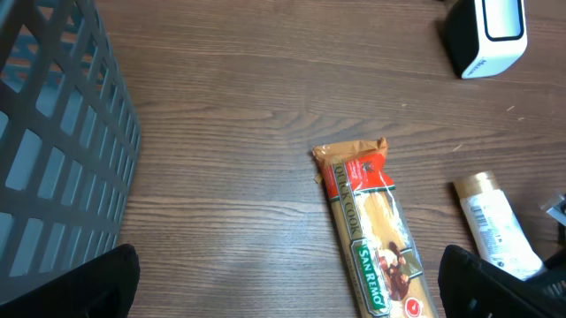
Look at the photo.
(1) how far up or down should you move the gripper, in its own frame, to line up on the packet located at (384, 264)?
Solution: 6.6 inches down
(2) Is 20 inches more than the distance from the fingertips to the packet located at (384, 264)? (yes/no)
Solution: Yes
